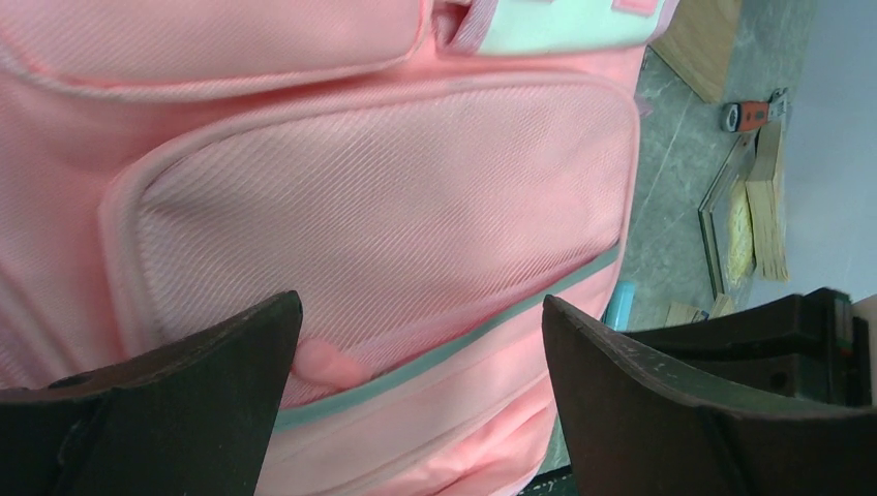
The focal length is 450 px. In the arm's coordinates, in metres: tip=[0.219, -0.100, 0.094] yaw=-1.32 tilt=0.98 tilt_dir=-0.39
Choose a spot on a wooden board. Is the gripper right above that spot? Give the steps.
Wooden board: pixel (695, 45)
Spot straight below the gripper: (395, 295)
Error right in the image ≈ 0.386 m
Error up in the image ≈ 0.170 m
Image right, in the arm's axes = (cos(yaw), sin(yaw)) = (cos(-1.32), sin(-1.32)) = (0.248, -0.969)
Image up, in the arm's axes = (-sin(yaw), cos(yaw)) = (0.969, 0.248)
Move = error right · image right + error up · image up = 0.386 · (0.248, -0.969) + 0.170 · (0.969, 0.248) = (0.260, -0.332) m
New position = tip + move = (0.219, -0.100) + (0.260, -0.332) = (0.479, -0.432) m
Length of the move = √(0.260² + (-0.332)²) = 0.422 m
Lined up (within 0.02 m)? 0.422 ≥ 0.02, so no
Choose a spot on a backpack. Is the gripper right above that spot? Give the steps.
Backpack: pixel (366, 154)
Spot straight below the gripper: (395, 295)
Error right in the image ≈ -0.015 m
Error up in the image ≈ 0.048 m
Image right, in the arm's axes = (cos(yaw), sin(yaw)) = (cos(-1.32), sin(-1.32)) = (0.248, -0.969)
Image up, in the arm's axes = (-sin(yaw), cos(yaw)) = (0.969, 0.248)
Move = error right · image right + error up · image up = -0.015 · (0.248, -0.969) + 0.048 · (0.969, 0.248) = (0.043, 0.026) m
New position = tip + move = (0.219, -0.100) + (0.043, 0.026) = (0.262, -0.074) m
Length of the move = √(0.043² + 0.026²) = 0.050 m
Lined up (within 0.02 m)? 0.050 ≥ 0.02, so no
